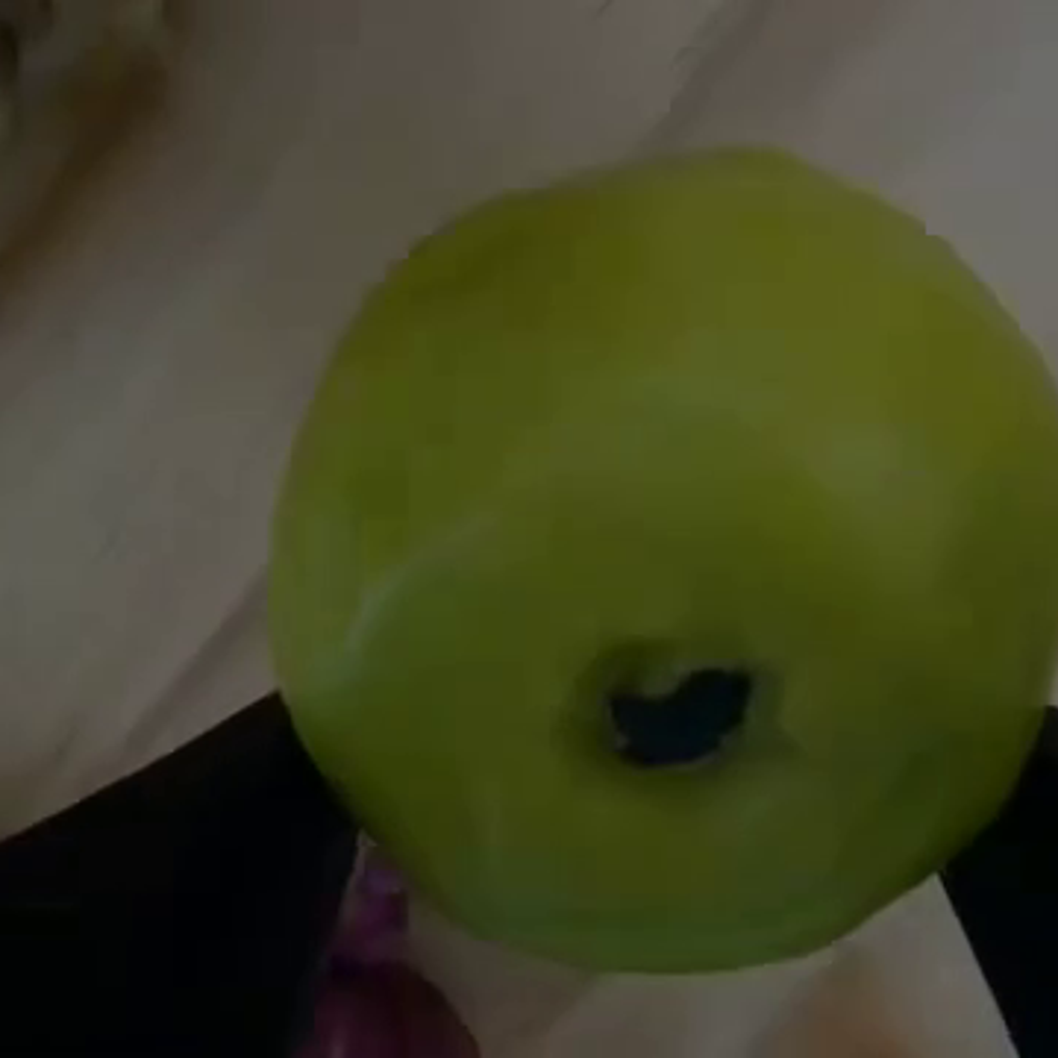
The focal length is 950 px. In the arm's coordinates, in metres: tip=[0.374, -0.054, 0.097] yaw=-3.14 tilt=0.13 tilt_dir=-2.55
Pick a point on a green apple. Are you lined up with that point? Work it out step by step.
Green apple: pixel (683, 524)
Going straight down, the gripper lands at: (643, 703)
Offset right in the image ≈ -0.005 m (measured parallel to the ground, though from here the point appears right of the landing spot)
Offset up in the image ≈ 0.031 m
Image right, in the arm's axes = (cos(yaw), sin(yaw)) = (cos(-3.14), sin(-3.14)) = (-1.000, -0.002)
Image up, in the arm's axes = (-sin(yaw), cos(yaw)) = (0.002, -1.000)
Move = offset right × image right + offset up × image up = -0.005 × (-1.000, -0.002) + 0.031 × (0.002, -1.000) = (0.005, -0.031) m
New position = tip + move = (0.374, -0.054) + (0.005, -0.031) = (0.379, -0.085) m
Distance to move = √(0.005² + (-0.031)²) = 0.031 m
Lined up (within 0.02 m)? 0.031 ≥ 0.02, so no
